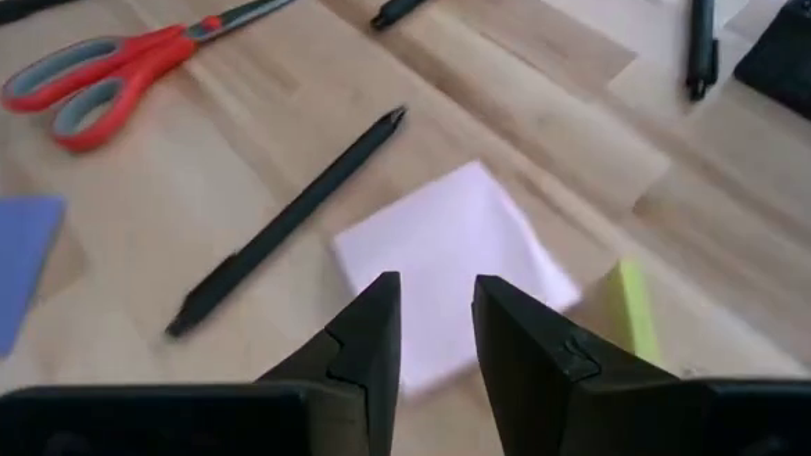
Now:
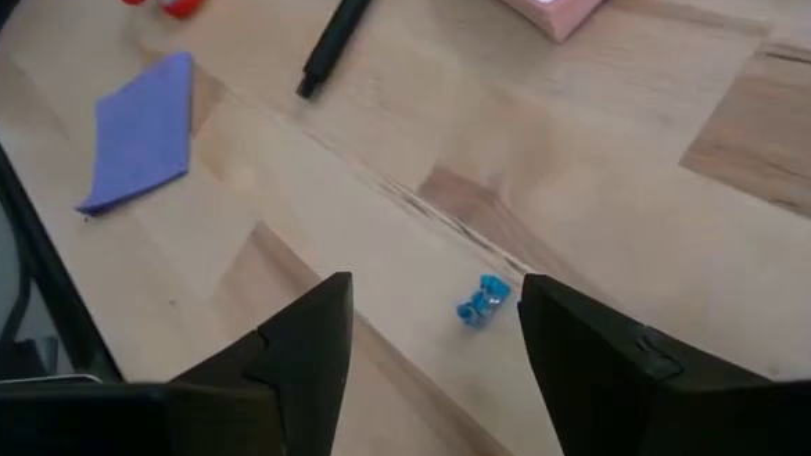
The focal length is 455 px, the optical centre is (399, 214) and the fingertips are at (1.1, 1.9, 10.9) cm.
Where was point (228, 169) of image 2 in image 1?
[57, 366]
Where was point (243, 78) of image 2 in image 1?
[114, 266]
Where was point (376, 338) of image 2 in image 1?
out of view
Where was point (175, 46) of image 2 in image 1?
[50, 180]
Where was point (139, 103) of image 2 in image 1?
out of view
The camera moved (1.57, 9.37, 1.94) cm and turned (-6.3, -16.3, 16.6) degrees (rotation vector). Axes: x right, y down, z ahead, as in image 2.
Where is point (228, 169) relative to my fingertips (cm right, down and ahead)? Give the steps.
In image 1: (57, 366)
Lens distortion: small
Without the rotation = (57, 366) rotated by (6.3, 16.3, -16.6) degrees = (273, 355)
Disparity in y = 355 - 169 = 186 px
Pixels from centre = 355 - 214 = 141 px
Depth = (focal length × move down - pixels from centre × move ahead) / disparity = (455 × 9.37 - 141 × 1.94) / 186 = (4263.35 - 273.54) / 186 = 3989.81 / 186 = 21.5 cm
Right of the camera = (x - centre x) × depth / focal length = (228 - 399) × 21.5 / 455 = -8.1 cm
Down from the camera = (y - centre y) × depth / focal length = (169 - 214) × 21.5 / 455 = -2.1 cm
Offset = (right, down, depth) - fingertips = (-8.1, -2.1, 21.5) - (1.1, 1.9, 10.9) = (-9.2, -4.0, 10.6) cm
Would closing now pinch that exact spot? no
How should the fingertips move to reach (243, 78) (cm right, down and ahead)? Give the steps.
In image 1: (114, 266)
Lens distortion: small
Without the rotation = (114, 266) rotated by (6.3, 16.3, -16.6) degrees = (287, 265)
Disparity in y = 265 - 78 = 187 px
Pixels from centre = 265 - 214 = 51 px
Depth = (focal length × move down - pixels from centre × move ahead) / disparity = (455 × 9.37 - 51 × 1.94) / 187 = (4263.35 - 98.94) / 187 = 4164.41 / 187 = 22.3 cm
Right of the camera = (x - centre x) × depth / focal length = (243 - 399) × 22.3 / 455 = -7.6 cm
Down from the camera = (y - centre y) × depth / focal length = (78 - 214) × 22.3 / 455 = -6.7 cm
Offset = (right, down, depth) - fingertips = (-7.6, -6.7, 22.3) - (1.1, 1.9, 10.9) = (-8.7, -8.6, 11.4) cm
Would closing now pinch that exact spot? no
